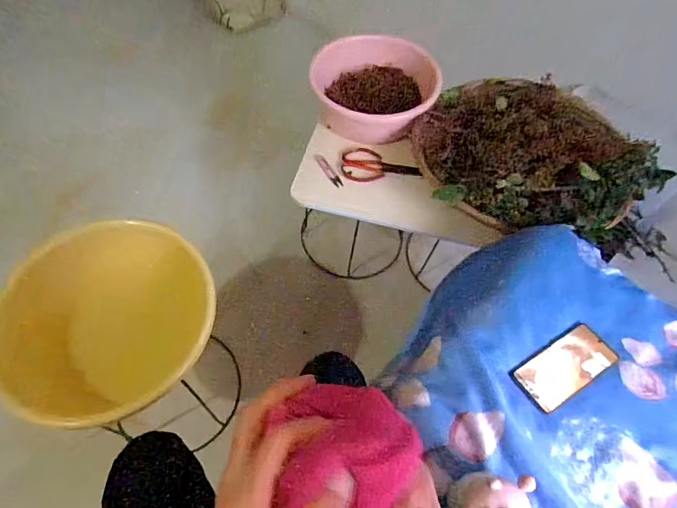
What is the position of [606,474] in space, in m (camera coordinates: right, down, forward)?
(0.366, 0.301, 0.610)

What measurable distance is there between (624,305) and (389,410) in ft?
2.15

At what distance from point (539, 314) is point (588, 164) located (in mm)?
409

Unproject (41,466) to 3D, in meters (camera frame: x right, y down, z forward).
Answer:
(-0.779, 0.557, 1.089)

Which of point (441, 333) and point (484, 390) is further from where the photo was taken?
point (441, 333)

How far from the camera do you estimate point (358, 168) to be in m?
1.05

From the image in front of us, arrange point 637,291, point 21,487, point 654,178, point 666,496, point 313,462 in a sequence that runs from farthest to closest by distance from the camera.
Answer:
point 21,487 → point 654,178 → point 637,291 → point 666,496 → point 313,462

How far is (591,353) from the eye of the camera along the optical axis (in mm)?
689

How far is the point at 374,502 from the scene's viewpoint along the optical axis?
0.27 meters

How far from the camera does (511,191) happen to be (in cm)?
94.6

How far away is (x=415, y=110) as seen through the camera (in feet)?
3.33

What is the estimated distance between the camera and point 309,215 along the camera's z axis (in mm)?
1433

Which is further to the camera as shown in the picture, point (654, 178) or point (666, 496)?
point (654, 178)

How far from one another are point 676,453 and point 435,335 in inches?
14.24

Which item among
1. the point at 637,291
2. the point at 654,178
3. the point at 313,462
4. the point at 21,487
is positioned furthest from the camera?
the point at 21,487

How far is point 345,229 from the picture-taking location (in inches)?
56.39

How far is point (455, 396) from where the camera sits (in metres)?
0.66

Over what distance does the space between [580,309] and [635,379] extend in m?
0.13

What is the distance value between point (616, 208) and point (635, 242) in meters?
0.66

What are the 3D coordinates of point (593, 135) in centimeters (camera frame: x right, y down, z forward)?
(55.2, -25.7, 96.6)

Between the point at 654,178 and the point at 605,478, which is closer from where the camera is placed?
the point at 605,478

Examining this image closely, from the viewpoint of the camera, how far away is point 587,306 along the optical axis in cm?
74.4

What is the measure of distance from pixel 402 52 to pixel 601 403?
880 mm
